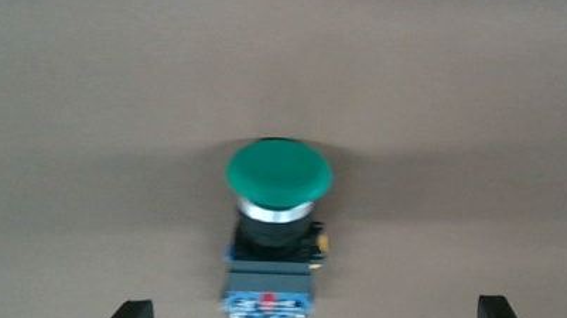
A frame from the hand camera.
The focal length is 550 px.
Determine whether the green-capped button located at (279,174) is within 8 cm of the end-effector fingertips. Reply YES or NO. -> YES
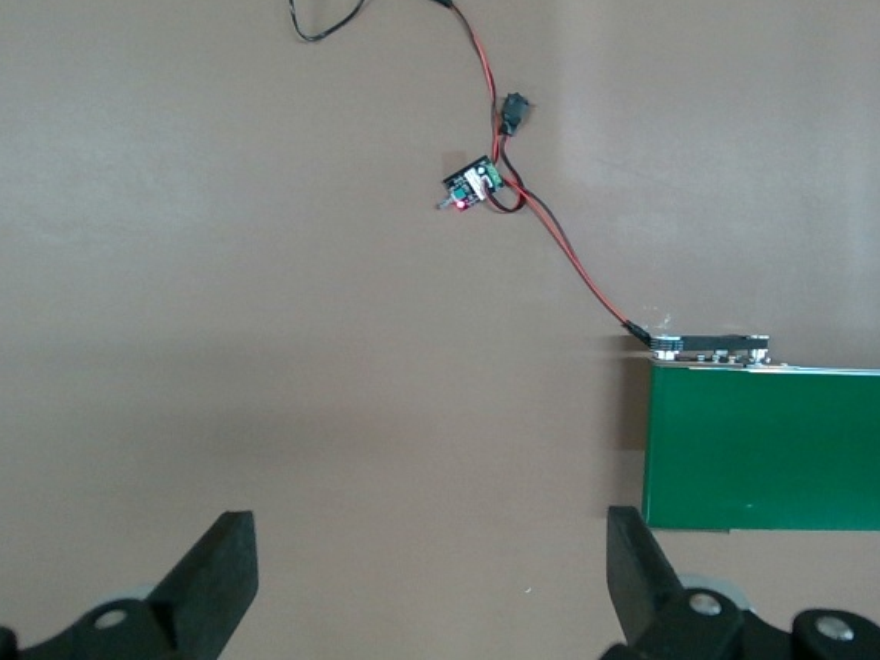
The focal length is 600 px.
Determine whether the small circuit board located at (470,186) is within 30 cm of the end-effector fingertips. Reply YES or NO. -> NO
